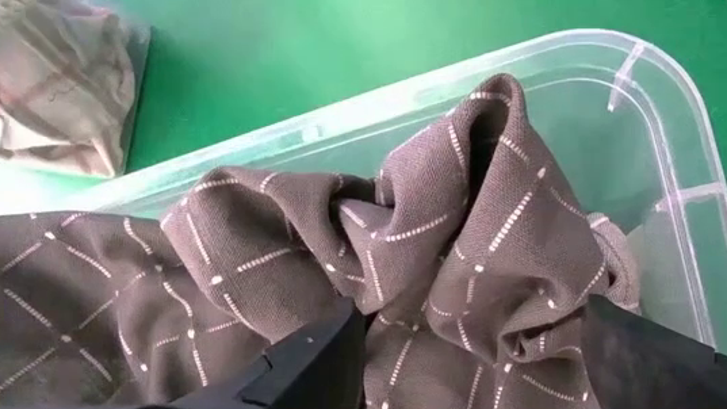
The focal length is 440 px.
end effector lateral offset to the dark grey checked towel at (142,306): 12.9 cm to the left.
fingers to the dark grey checked towel at (142,306) forward along the gripper's pointing direction: 6.3 cm.
